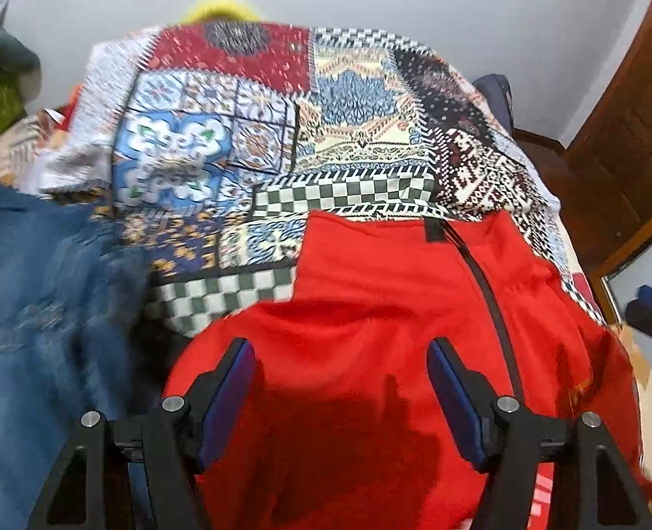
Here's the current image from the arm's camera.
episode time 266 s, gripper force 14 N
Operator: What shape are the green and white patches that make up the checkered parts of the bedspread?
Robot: Squares
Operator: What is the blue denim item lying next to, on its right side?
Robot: The red jacket
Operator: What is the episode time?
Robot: 266 s
Operator: Distance of the red zip jacket located at (391, 282) from the lens?
Robot: Close to 0.204m.
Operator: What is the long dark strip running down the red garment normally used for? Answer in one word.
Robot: Fastening
